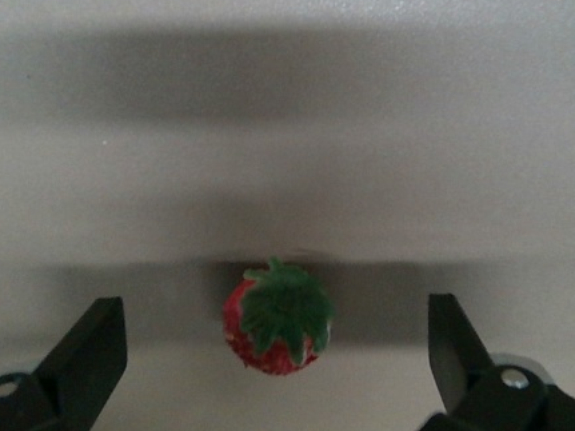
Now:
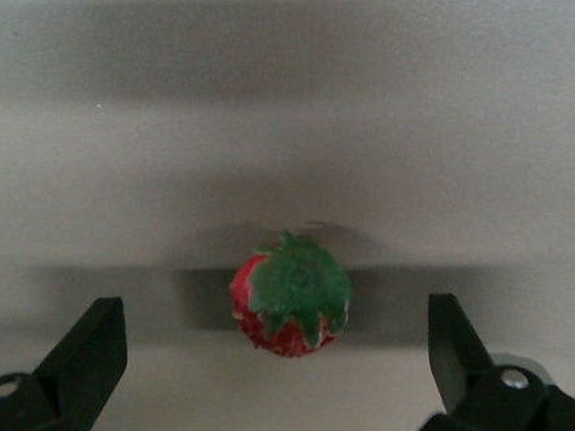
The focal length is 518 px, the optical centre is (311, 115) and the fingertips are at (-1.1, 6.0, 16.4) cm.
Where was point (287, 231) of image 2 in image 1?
[275, 257]
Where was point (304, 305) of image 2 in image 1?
[290, 326]
